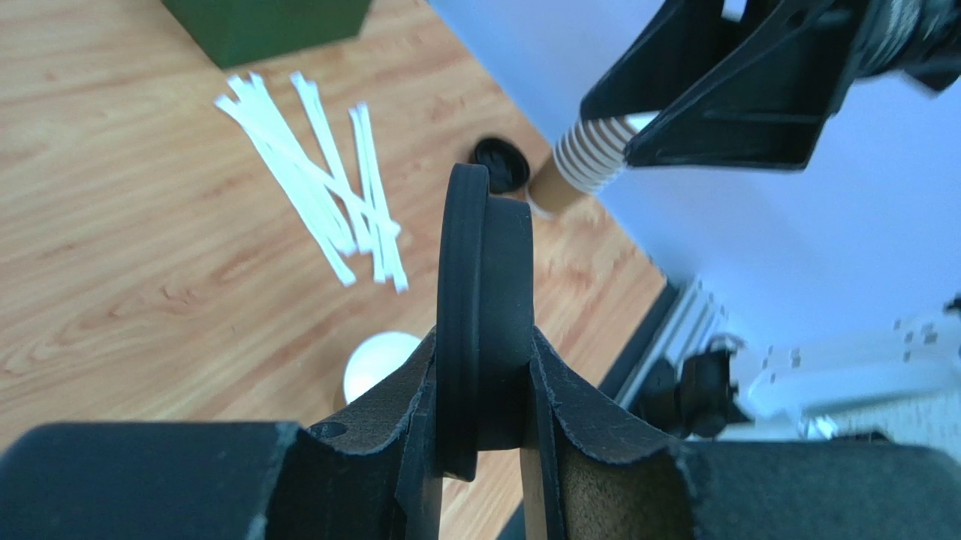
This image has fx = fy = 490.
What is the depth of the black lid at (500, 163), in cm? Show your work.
True span ~ 8.5 cm
Edge pixels: (484, 138), (517, 189)
Span in the image = sqrt((517 - 484)**2 + (189 - 138)**2) = 61 px
Distance from the camera = focal length * true span / span in the image = 490 * 8.5 / 61 = 68.3 cm
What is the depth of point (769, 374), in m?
0.48
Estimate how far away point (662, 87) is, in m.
0.27
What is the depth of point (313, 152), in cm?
56.0
